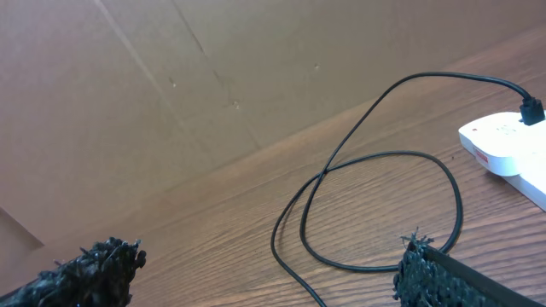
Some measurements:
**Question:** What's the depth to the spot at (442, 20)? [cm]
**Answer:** approx. 51.3 cm

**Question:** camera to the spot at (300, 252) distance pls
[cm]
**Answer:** approx. 33.9 cm

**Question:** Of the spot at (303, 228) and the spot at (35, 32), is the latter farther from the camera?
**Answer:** yes

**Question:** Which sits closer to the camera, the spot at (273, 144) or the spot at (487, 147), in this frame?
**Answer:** the spot at (487, 147)

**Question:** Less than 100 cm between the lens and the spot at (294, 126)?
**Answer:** yes

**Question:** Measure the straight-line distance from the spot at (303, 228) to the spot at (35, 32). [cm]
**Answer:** approx. 69.3 cm

